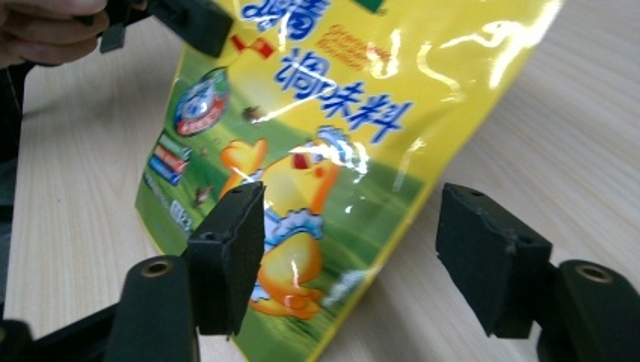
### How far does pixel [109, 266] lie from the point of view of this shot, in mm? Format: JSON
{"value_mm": 181}

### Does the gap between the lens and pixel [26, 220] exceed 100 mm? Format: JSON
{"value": true}

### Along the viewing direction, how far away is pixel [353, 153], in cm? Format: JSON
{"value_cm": 12.3}

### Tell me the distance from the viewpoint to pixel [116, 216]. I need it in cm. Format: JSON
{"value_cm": 20.0}

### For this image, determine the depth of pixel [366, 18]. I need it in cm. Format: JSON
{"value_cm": 12.8}

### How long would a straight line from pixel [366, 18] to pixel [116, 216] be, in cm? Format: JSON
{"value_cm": 18.1}

